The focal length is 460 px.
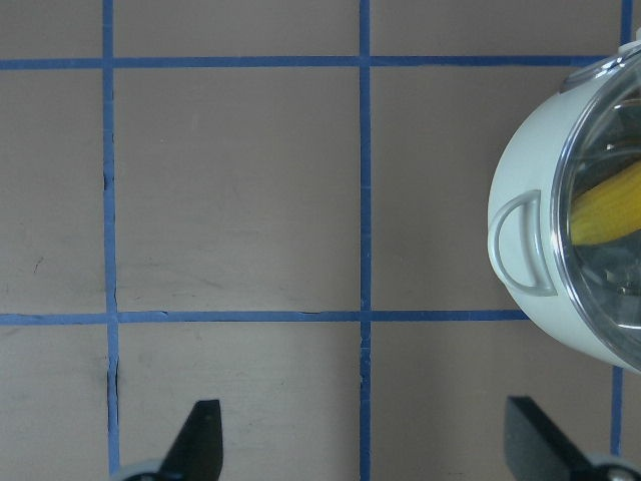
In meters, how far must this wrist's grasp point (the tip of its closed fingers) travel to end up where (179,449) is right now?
0.066

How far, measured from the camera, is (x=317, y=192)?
0.432 meters

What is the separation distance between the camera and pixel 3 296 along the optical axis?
0.436 meters

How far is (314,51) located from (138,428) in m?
0.391

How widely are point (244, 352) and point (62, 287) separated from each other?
18.2cm

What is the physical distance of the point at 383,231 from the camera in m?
0.433

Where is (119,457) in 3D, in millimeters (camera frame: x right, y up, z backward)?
(-196, -208, -440)

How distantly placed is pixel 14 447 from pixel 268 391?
251 mm

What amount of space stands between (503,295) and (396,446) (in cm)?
17.5

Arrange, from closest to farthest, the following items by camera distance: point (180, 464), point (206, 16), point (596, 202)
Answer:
point (180, 464), point (596, 202), point (206, 16)

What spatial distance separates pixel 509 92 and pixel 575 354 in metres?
0.253

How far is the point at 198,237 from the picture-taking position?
0.434 meters

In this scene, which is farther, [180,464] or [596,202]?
[596,202]

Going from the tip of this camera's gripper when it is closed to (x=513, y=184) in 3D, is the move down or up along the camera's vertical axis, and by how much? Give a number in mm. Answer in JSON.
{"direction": "up", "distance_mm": 101}

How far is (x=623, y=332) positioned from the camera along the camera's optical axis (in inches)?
12.25

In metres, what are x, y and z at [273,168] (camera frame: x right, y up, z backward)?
(-0.048, 0.066, -0.432)

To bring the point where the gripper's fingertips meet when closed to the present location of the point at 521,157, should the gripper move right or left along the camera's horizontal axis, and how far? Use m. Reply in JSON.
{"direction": "right", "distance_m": 0.139}

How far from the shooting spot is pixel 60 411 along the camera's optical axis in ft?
1.440

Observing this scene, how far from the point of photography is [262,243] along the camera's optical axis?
43.4 centimetres

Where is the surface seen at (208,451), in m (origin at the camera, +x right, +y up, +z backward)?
(-0.033, -0.060, -0.130)

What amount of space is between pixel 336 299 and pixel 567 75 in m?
0.300

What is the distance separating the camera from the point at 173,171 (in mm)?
432

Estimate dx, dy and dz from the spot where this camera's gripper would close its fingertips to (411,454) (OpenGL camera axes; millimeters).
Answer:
(70, -145, -278)

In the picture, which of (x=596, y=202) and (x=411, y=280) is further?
(x=411, y=280)

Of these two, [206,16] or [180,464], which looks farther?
[206,16]

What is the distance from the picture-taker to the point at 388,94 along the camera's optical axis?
1.409 feet

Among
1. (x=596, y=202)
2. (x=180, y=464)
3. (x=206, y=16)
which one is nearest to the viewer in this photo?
(x=180, y=464)
